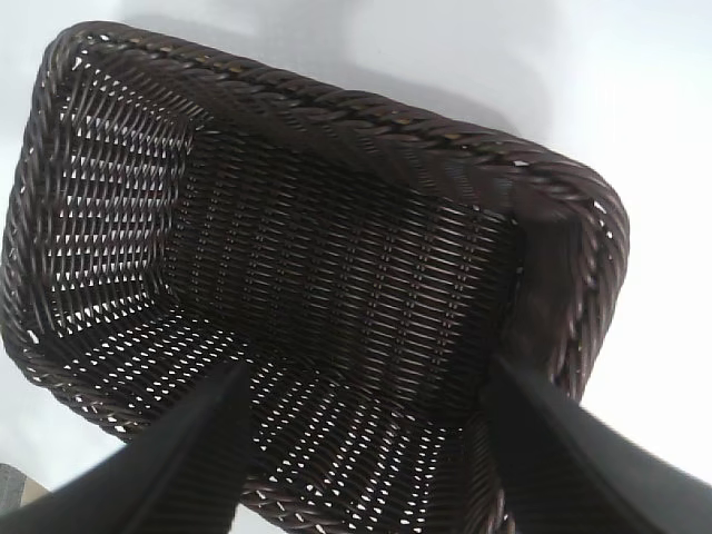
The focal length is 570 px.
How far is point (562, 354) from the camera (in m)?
0.22
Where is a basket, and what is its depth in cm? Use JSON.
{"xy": [218, 206], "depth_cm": 36.8}
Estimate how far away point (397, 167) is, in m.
0.29
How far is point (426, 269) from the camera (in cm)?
33.0
